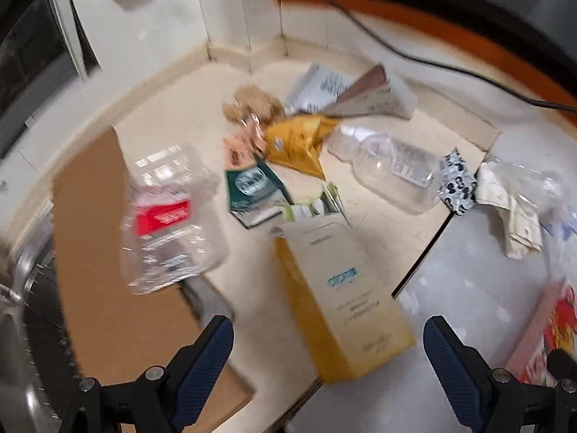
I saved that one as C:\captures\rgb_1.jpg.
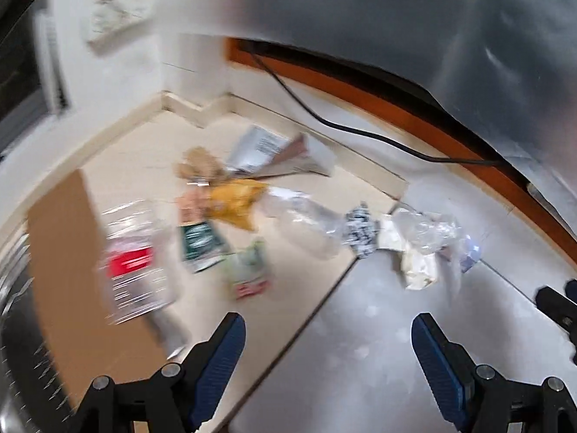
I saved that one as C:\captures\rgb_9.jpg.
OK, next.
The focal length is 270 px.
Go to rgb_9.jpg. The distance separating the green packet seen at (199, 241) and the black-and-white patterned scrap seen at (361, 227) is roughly 19.3 centimetres.
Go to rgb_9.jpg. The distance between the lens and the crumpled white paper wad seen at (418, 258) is 30.3 centimetres.
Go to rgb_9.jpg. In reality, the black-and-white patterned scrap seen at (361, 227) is 5.1 centimetres wide.
